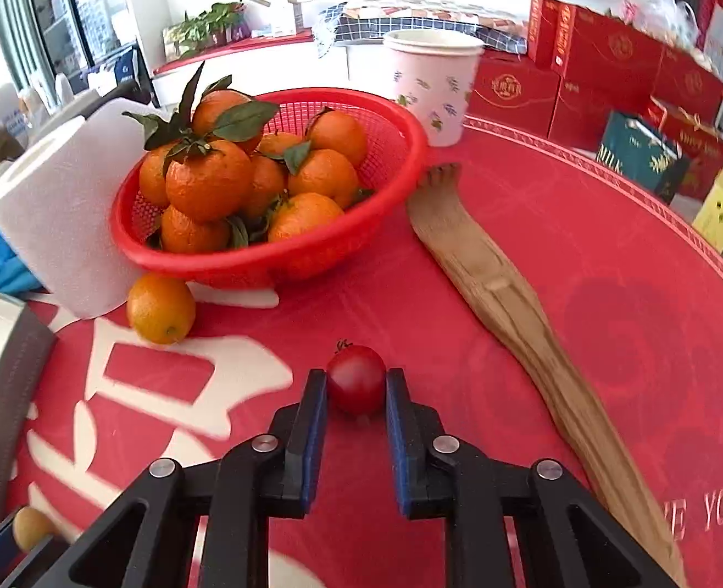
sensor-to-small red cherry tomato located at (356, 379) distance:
4.5 in.
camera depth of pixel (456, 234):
6.6 in.
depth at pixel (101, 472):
4.2 in.
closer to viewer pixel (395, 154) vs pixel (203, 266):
Pixel (203, 266).
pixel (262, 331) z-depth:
5.9 in.
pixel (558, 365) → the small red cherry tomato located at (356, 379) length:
3.3 in.
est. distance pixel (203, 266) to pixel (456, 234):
4.8 in.
